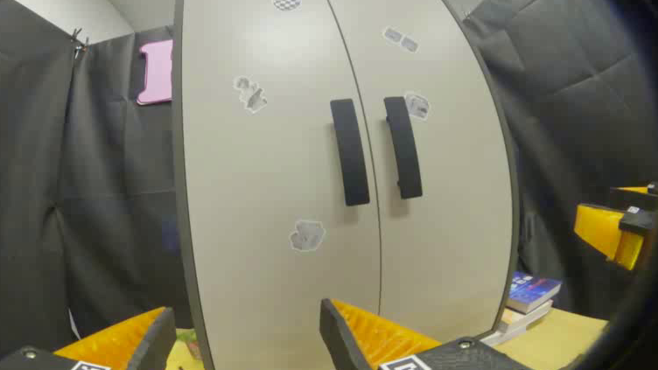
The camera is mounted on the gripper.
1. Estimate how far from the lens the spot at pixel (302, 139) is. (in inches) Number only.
18.5
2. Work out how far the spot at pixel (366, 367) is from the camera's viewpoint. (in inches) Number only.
3.3
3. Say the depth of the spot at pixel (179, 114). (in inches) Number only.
17.1
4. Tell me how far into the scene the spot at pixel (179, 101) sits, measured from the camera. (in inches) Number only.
17.3
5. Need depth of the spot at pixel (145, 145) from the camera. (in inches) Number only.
37.5
